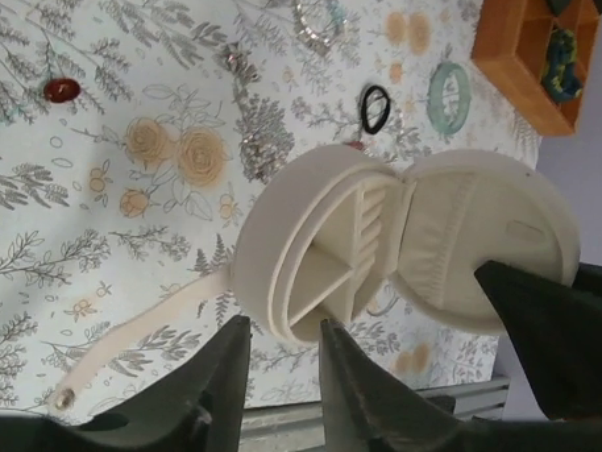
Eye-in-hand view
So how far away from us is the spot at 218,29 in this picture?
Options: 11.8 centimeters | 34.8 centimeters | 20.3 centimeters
34.8 centimeters
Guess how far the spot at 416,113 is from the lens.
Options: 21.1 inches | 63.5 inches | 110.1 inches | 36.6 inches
21.1 inches
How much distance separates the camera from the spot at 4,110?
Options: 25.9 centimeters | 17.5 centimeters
25.9 centimeters
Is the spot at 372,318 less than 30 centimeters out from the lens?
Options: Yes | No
No
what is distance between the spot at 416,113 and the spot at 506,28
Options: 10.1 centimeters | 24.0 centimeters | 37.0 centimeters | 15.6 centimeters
15.6 centimeters
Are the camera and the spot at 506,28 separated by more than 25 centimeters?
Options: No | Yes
Yes
